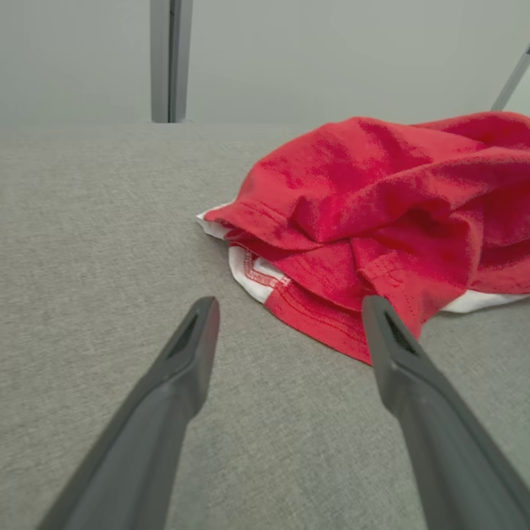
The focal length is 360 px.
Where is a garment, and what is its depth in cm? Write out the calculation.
Position in the image: (403, 199)
Opposite edges: (353, 118), (433, 316)
Size in the image = √((433 - 353)² + (316 - 118)²) = 214 px
Actual size ≈ 13.6 cm
Distance = focal length × actual size / size in the image = 360 × 13.6 / 214 = 22.9 cm
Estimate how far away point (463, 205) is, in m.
0.22
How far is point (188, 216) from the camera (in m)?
0.25
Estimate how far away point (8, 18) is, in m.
0.44
